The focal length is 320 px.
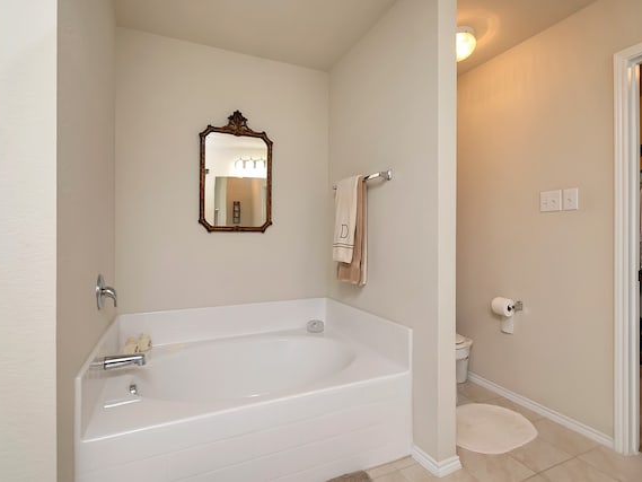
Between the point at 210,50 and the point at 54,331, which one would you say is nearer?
the point at 54,331

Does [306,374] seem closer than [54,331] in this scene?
No

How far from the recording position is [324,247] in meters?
2.51

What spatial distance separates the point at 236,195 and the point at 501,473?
210 centimetres

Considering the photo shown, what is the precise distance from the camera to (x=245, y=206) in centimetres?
222

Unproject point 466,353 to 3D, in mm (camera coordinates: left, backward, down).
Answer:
(-1052, -2356, 818)

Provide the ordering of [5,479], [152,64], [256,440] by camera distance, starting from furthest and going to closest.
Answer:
[152,64] → [256,440] → [5,479]

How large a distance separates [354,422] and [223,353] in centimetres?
94

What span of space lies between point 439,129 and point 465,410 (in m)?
1.74

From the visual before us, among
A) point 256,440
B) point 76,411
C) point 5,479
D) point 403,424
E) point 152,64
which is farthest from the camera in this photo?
point 152,64

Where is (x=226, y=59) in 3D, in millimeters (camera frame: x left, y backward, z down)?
(649, -2178, -1237)

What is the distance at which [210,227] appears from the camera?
83.6 inches

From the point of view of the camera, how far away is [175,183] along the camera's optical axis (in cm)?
204

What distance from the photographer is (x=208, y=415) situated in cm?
125

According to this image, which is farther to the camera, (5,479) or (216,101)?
(216,101)

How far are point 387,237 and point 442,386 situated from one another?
0.80 m

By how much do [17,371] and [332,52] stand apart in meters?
2.34

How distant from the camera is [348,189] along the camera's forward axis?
2.03 meters

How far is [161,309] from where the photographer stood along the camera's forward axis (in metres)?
2.02

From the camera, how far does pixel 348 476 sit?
1.46 meters

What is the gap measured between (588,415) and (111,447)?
235 cm

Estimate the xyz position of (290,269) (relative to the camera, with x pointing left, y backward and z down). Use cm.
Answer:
(23, -240, 21)

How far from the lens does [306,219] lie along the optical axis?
8.03 feet
